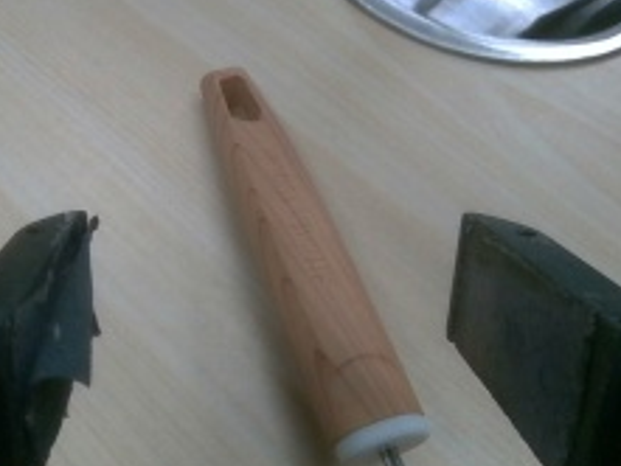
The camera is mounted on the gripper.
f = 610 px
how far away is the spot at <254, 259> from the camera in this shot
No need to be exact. around 17 centimetres
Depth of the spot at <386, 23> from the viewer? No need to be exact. around 22 centimetres
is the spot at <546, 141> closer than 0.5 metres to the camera yes
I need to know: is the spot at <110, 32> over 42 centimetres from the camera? no
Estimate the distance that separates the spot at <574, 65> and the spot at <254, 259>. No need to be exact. around 14 centimetres
